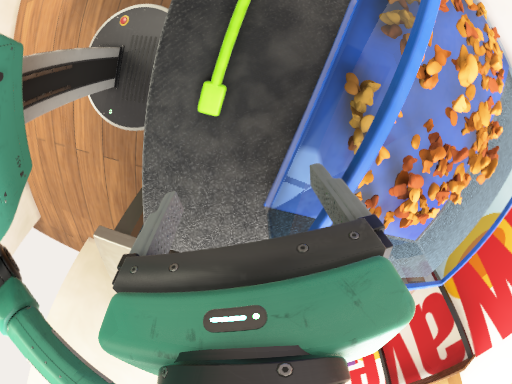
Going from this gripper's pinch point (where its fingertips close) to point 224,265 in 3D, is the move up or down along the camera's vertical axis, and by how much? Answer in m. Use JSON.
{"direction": "down", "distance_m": 0.030}

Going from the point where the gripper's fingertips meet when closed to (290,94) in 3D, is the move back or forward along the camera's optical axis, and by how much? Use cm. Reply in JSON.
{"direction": "forward", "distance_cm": 11.4}

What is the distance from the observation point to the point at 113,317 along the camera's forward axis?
0.168ft

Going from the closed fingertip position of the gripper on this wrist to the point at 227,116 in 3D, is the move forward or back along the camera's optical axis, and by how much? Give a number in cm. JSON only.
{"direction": "forward", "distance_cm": 13.2}

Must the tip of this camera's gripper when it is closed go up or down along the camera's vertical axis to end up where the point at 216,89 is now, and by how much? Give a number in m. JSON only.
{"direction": "up", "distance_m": 0.141}

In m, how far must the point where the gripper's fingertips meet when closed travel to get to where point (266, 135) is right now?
0.177

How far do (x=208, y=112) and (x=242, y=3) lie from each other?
16.9 centimetres

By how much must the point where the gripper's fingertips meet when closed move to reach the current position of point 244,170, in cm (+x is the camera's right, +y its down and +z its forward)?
(-1.0, -3.4, 18.9)

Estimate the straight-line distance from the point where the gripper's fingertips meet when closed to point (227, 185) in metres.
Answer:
0.210

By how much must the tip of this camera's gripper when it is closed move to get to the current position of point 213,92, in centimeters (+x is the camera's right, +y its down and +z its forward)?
(-5.0, -13.7, 9.5)

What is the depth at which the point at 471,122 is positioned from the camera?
217mm

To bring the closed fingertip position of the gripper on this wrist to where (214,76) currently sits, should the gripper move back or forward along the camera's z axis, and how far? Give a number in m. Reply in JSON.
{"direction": "forward", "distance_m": 0.083}

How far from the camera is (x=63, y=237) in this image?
1.648 metres

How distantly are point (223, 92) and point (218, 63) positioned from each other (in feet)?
0.142

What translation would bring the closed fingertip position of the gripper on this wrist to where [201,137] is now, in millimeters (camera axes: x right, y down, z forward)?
(-78, -85, 150)

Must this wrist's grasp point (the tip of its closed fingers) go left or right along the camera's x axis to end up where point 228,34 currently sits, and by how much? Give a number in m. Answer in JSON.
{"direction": "left", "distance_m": 0.026}

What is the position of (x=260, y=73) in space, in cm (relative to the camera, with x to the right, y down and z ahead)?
(0.6, -17.1, 25.9)

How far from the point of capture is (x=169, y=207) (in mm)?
142

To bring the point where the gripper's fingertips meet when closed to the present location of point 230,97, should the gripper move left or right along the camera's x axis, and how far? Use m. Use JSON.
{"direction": "left", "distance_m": 0.028}
